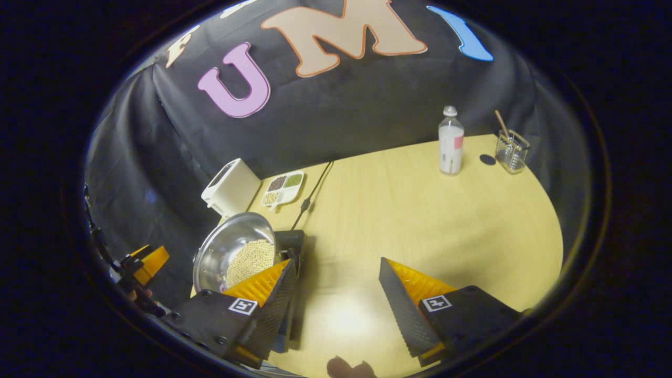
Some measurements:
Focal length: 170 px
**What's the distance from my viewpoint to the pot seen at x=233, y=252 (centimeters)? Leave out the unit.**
35

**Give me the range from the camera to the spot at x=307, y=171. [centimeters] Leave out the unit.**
62

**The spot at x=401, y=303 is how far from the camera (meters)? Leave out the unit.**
0.08

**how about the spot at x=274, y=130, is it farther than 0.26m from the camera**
yes

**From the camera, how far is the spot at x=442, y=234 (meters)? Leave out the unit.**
0.28

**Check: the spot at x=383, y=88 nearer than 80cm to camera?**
yes

